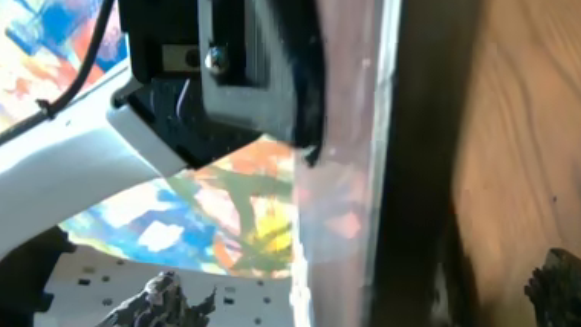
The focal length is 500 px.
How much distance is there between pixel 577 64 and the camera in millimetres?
420

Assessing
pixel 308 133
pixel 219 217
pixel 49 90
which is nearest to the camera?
pixel 308 133

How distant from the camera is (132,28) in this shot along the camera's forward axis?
15.1cm

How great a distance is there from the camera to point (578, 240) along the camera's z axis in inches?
14.71

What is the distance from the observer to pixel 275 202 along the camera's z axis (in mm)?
1281

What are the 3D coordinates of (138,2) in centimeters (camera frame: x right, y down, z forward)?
(-4.4, -4.7, 14.5)

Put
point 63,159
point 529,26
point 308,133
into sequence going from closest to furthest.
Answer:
point 308,133 < point 63,159 < point 529,26

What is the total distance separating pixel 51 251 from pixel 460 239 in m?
0.39

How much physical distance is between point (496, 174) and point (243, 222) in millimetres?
907

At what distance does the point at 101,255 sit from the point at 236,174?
2.671 feet

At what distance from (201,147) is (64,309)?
0.19 meters

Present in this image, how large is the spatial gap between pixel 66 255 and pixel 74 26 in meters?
0.65

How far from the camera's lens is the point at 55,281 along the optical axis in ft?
1.26

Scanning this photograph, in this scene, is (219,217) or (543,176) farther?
(219,217)

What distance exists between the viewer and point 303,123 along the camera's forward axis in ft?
0.32

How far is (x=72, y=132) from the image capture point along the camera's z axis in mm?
260

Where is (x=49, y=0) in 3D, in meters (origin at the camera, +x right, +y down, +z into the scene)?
(-0.417, -0.285, 0.889)

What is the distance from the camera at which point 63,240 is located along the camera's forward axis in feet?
1.33

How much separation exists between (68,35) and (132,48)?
0.88m

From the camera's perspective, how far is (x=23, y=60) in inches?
38.70

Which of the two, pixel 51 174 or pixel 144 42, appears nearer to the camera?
pixel 144 42

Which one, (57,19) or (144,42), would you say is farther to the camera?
(57,19)

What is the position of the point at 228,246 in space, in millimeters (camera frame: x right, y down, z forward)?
(-163, 224, 1403)
